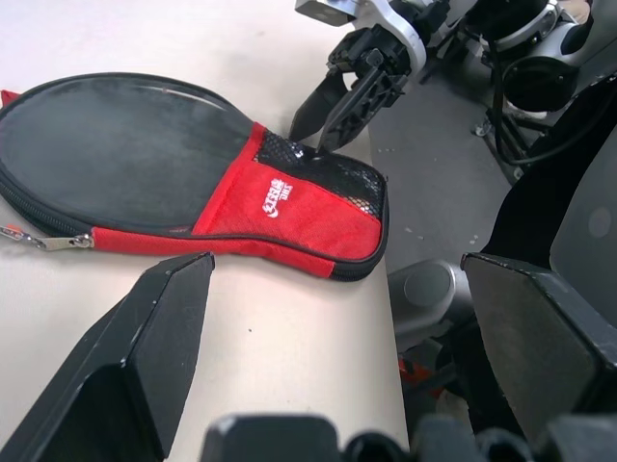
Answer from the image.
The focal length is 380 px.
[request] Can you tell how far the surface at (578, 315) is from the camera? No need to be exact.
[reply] 7 cm
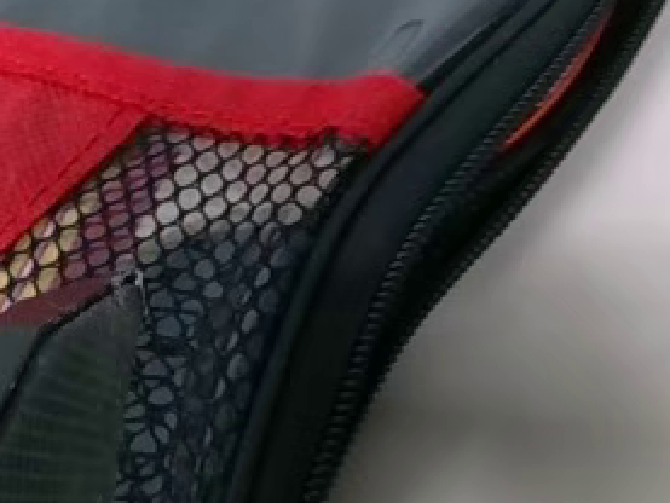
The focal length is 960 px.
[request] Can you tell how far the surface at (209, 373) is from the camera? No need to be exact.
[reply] 13 cm
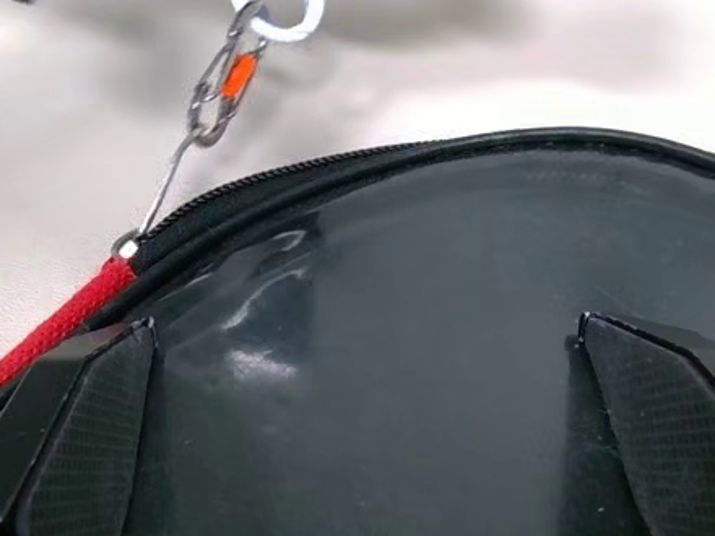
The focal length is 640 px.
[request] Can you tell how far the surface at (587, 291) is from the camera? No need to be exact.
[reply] 11 cm
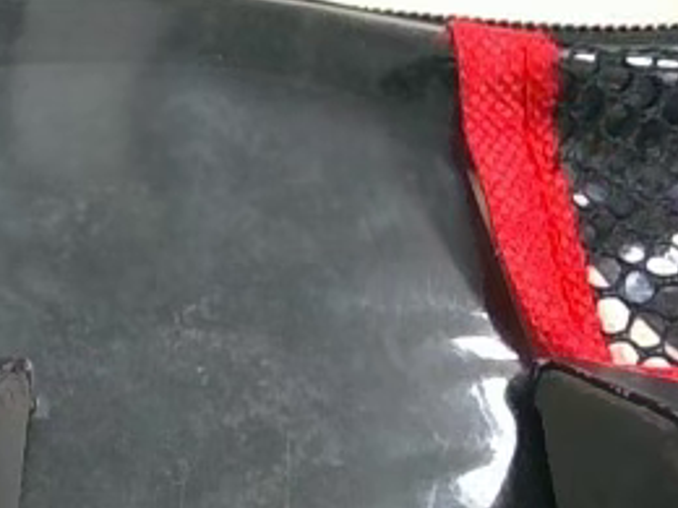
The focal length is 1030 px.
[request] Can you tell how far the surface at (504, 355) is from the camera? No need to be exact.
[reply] 11 cm
